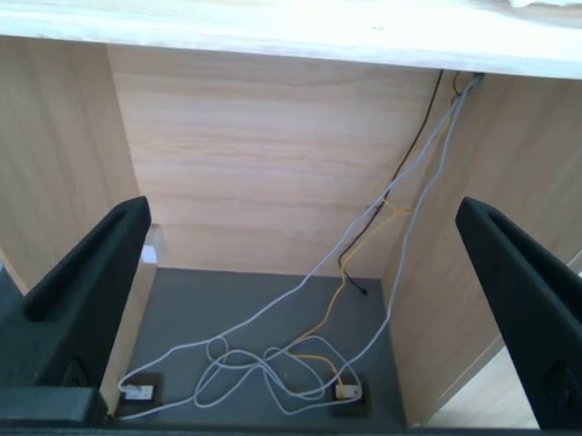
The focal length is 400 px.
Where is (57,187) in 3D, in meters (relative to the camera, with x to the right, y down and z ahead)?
(-0.398, -0.052, 0.693)

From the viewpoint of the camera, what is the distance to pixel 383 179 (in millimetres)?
1105

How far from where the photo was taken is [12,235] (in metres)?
0.581

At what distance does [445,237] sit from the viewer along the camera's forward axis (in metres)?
0.958

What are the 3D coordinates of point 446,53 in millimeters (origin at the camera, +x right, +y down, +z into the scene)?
(124, -131, 335)

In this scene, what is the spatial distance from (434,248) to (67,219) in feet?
2.642

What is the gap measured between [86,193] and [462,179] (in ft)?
2.559

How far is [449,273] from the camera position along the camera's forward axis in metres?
0.935

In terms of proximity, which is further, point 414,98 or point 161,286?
point 161,286

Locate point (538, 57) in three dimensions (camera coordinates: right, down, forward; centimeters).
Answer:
(19.7, -12.7, 33.7)

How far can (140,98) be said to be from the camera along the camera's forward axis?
3.069 feet

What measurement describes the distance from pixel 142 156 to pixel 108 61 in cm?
25.0

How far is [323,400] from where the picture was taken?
3.697 ft

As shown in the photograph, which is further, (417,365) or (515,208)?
(417,365)

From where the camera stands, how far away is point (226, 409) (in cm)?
109.3

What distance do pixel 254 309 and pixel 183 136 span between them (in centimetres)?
58.4

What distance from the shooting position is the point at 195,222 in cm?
121.6

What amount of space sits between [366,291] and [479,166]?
63.4cm

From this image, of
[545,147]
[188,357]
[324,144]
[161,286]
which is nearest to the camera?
[545,147]

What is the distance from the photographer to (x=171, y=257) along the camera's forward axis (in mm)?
1336

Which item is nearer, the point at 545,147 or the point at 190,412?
the point at 545,147

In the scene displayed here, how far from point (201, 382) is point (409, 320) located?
596mm

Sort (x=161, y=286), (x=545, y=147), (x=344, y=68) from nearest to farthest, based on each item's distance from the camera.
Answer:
(x=545, y=147)
(x=344, y=68)
(x=161, y=286)
